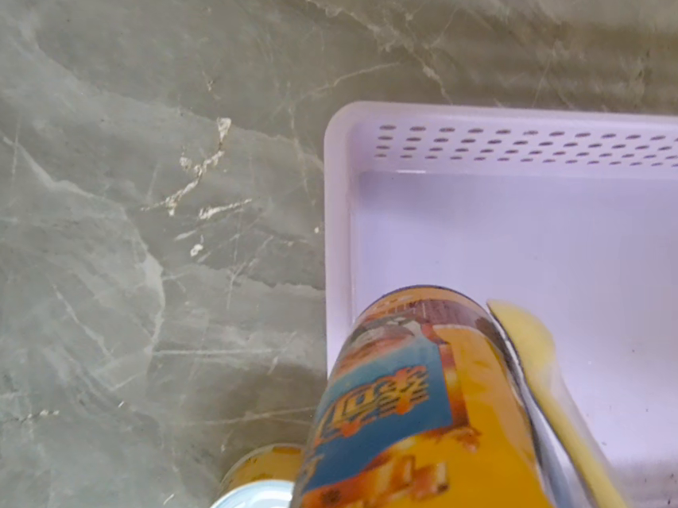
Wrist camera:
<question>Tell me the distance from the camera to point (232, 83).
A. 33.7 centimeters B. 16.0 centimeters</question>
<answer>A</answer>
<question>quick q: point (312, 202) under 20 centimeters from the cam?
A. Yes B. No</question>
<answer>B</answer>
<question>Depth to point (296, 443), please.
A. 32.4 centimeters B. 66.6 centimeters C. 15.8 centimeters</question>
<answer>A</answer>
